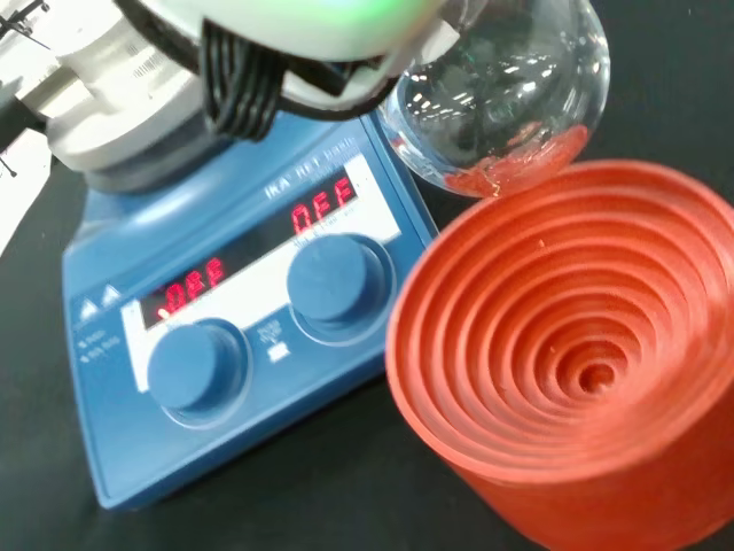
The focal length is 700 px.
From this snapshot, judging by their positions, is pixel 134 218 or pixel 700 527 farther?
pixel 134 218

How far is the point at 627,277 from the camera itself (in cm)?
19.0

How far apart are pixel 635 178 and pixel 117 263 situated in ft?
0.699

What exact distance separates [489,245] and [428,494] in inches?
3.16

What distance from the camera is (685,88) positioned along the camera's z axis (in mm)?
269

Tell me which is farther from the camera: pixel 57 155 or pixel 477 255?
pixel 57 155

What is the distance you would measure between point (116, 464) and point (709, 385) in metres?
0.210

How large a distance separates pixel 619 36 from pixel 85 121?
240 mm

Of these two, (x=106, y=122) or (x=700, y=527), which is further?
(x=106, y=122)

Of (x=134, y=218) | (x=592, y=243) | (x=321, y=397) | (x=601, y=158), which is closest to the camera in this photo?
(x=592, y=243)

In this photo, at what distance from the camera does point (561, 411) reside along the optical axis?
18.4cm

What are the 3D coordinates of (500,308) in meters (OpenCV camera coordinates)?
(0.038, 0.009, 0.205)

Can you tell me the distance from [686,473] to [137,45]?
10.34 inches

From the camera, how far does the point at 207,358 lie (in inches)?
9.67

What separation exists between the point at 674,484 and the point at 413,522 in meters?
0.088

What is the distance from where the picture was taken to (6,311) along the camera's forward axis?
44.3 centimetres

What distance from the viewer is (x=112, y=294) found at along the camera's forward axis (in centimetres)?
29.5

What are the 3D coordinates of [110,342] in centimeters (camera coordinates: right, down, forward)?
(-10.5, 2.7, 28.6)

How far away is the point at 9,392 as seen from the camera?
38.7cm

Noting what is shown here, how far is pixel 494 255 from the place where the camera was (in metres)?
0.206

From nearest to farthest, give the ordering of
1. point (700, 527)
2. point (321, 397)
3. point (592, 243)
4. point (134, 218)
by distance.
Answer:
point (700, 527) → point (592, 243) → point (321, 397) → point (134, 218)

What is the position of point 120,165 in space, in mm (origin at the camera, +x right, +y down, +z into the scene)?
(-109, -49, 309)

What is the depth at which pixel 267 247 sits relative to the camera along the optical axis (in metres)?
0.266
